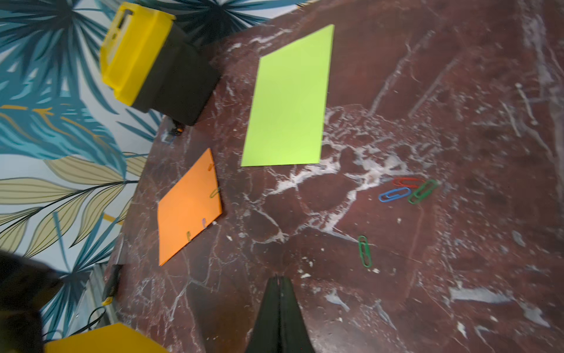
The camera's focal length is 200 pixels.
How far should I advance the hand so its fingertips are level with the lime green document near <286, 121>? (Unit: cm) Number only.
25.3

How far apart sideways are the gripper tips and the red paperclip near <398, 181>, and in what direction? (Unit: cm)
right: 12.3

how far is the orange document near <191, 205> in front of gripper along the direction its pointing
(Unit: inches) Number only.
10.8

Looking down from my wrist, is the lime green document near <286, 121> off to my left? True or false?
false

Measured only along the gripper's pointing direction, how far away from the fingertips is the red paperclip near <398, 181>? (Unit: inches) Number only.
4.6

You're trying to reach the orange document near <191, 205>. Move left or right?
left

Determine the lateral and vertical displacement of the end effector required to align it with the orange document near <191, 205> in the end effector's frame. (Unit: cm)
left: 18.0, down: 14.8

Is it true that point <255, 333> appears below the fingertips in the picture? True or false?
true

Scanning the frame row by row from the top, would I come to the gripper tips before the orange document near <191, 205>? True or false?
false

